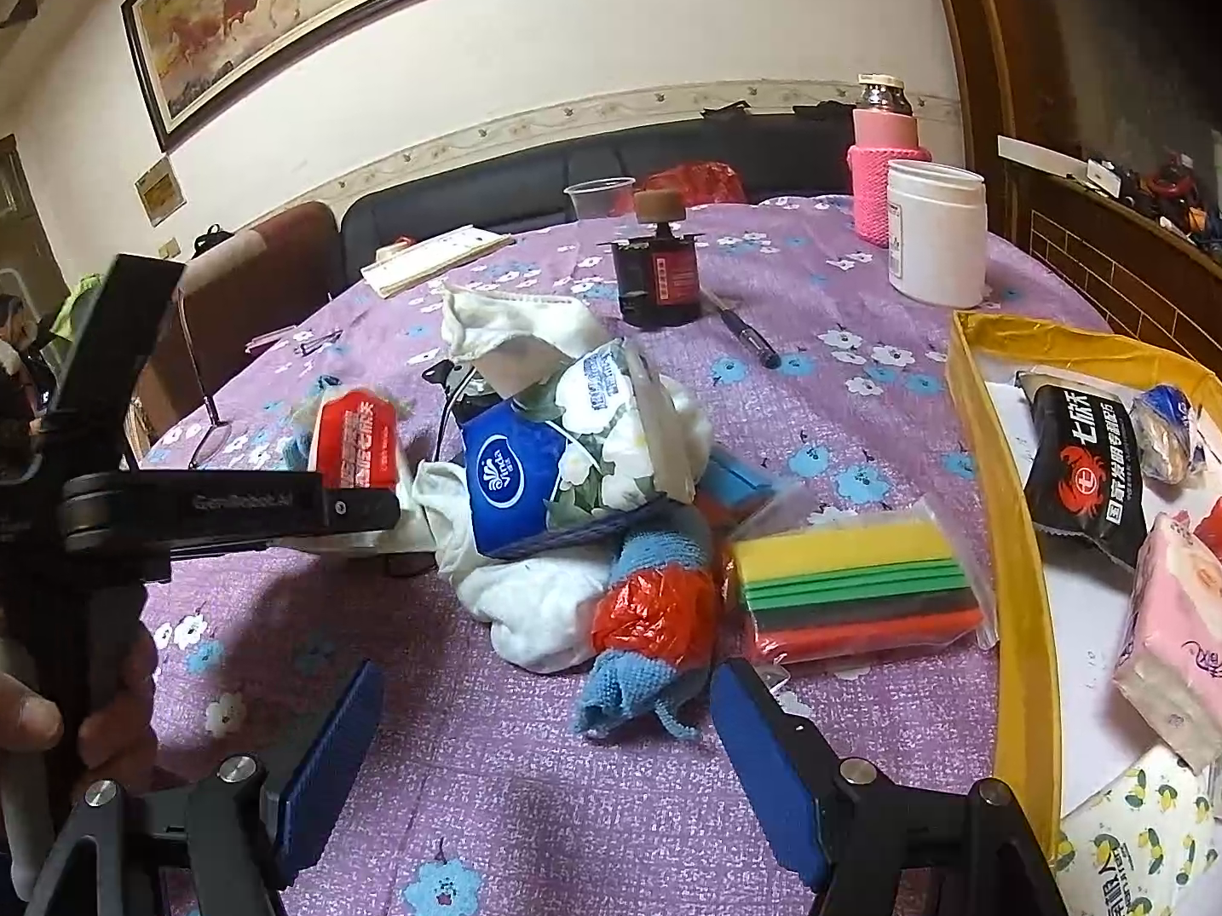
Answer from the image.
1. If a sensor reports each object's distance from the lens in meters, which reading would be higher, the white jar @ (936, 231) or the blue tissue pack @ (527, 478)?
the white jar
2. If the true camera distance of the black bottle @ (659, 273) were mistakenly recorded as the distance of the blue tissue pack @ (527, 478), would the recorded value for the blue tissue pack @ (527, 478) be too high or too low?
too high
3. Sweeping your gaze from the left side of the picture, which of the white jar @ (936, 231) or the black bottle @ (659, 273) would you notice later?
the white jar
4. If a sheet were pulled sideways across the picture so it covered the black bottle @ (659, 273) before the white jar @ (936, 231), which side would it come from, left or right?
left
